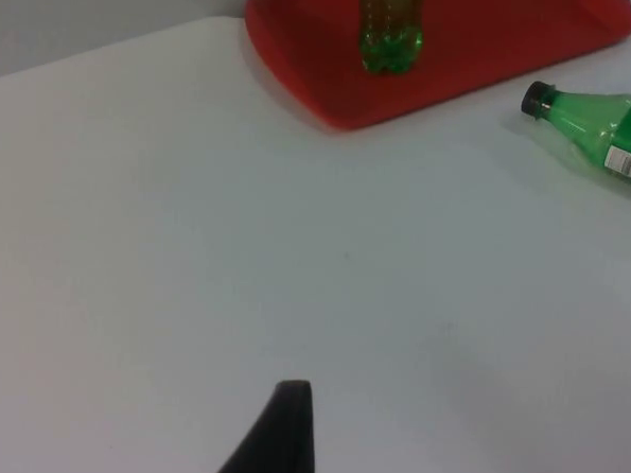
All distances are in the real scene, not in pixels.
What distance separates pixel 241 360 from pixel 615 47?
1.629ft

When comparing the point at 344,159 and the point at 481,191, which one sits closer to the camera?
the point at 481,191

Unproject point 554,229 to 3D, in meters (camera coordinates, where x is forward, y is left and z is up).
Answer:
(0.512, -0.188, 0.005)

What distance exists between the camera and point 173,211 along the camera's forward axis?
1.815ft

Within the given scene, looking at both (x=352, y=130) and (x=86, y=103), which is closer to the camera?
(x=352, y=130)

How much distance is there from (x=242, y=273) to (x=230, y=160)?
130 millimetres

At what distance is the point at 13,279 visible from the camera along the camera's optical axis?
51.6 cm

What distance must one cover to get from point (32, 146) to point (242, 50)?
233 mm

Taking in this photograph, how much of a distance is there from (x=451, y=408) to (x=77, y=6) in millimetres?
537

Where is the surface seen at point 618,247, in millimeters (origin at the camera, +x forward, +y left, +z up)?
(496, -232, -9)

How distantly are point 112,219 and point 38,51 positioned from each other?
24.9 cm

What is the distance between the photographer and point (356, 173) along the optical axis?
1.866ft

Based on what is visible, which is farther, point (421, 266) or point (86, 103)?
point (86, 103)

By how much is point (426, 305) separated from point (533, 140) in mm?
207

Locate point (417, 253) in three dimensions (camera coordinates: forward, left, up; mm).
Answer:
(505, -80, -14)

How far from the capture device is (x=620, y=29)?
66.4cm

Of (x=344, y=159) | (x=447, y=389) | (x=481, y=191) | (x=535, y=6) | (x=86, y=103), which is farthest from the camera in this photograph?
(x=535, y=6)

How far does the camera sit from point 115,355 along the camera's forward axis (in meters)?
0.47

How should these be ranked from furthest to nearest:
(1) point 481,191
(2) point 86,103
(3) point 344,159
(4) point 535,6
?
(4) point 535,6 → (2) point 86,103 → (3) point 344,159 → (1) point 481,191

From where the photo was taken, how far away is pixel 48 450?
42.2 cm

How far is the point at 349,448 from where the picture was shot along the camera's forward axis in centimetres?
40.9

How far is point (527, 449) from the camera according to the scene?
0.40 m

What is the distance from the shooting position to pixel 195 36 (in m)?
0.72
